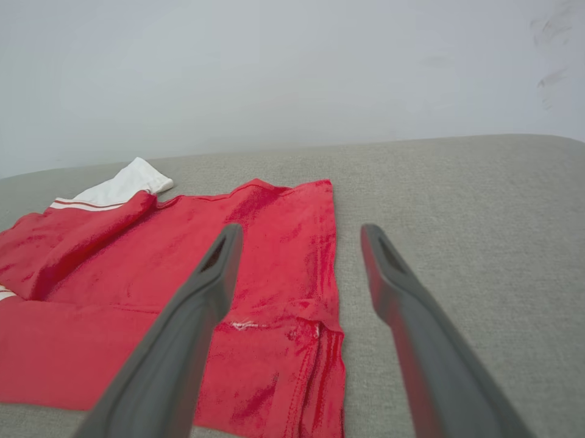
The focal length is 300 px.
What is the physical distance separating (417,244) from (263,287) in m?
0.14

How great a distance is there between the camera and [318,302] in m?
0.21

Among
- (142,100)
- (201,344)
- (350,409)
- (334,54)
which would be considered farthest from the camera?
(142,100)

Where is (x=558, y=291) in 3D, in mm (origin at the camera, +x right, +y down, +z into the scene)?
(200, 55, 213)

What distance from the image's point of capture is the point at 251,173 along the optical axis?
1.336ft

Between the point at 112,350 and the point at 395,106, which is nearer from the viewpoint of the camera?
the point at 112,350

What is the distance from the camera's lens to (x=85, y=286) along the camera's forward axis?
0.28 m

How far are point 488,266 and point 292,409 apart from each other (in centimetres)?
18.8

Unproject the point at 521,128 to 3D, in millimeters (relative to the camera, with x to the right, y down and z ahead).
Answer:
(449, -178, 558)

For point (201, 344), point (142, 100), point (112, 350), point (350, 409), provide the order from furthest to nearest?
point (142, 100) → point (112, 350) → point (350, 409) → point (201, 344)

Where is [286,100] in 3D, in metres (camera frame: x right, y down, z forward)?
(-0.012, -0.239, 0.592)

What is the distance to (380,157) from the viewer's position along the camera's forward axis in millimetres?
399

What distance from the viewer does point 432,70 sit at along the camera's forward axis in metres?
0.52

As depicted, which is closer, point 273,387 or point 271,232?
point 273,387

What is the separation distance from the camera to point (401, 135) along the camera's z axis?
0.60 metres

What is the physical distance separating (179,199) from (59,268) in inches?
5.49

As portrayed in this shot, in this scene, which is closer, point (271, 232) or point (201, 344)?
point (201, 344)

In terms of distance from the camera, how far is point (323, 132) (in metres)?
0.62

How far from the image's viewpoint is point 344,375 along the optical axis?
0.19 meters

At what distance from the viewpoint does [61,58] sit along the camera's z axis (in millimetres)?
602

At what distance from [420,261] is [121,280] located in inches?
10.63

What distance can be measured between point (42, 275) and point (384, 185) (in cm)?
36.2

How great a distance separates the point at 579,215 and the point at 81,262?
1.615ft
